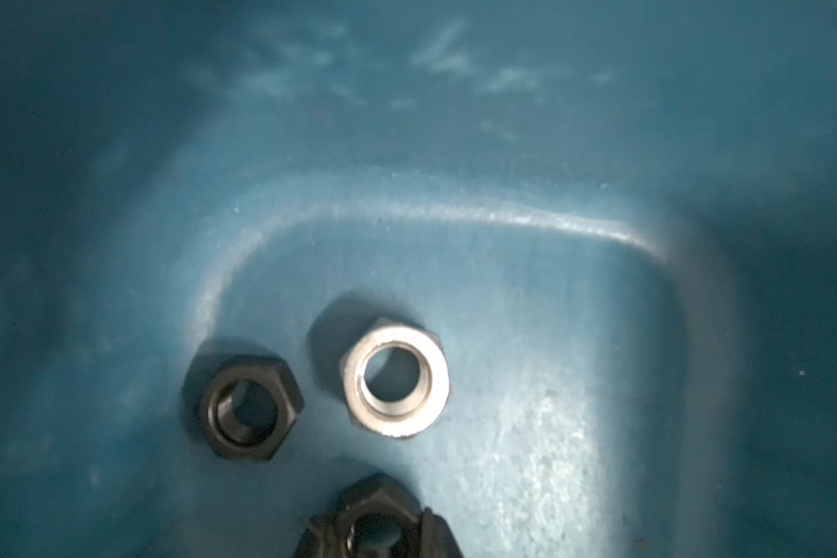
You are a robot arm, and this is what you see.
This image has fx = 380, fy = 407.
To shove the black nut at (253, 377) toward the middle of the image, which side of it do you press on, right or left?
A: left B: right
A
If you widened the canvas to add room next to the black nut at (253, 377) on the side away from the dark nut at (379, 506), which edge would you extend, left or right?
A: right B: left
B
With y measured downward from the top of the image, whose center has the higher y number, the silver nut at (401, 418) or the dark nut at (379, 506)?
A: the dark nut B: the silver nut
A
